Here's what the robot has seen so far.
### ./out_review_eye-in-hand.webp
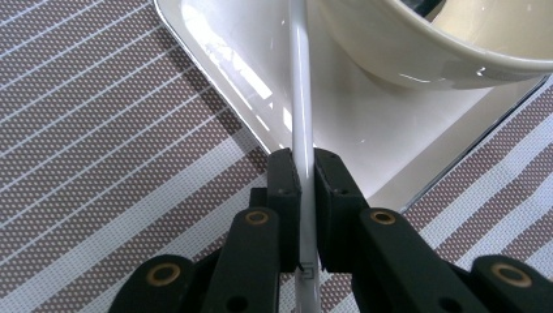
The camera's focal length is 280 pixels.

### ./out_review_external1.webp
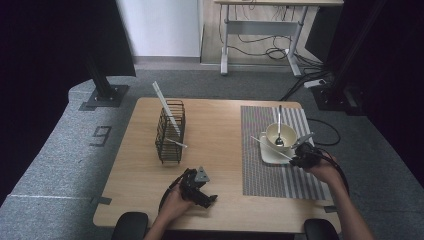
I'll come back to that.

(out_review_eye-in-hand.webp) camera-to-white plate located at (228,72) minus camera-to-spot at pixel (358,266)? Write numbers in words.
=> Fifty-eight millimetres.
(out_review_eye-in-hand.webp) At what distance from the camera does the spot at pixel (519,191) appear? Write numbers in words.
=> One hundred forty-two millimetres.
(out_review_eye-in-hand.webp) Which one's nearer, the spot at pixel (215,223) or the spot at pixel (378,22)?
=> The spot at pixel (378,22).
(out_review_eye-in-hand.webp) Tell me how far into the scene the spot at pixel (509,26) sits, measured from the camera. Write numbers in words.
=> One hundred twenty-two millimetres.
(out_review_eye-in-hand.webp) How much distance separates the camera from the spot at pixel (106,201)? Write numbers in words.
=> One hundred twenty-one millimetres.
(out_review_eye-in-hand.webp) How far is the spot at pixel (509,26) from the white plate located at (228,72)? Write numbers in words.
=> One hundred twenty-five millimetres.
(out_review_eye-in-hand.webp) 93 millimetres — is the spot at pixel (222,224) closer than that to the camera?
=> No.
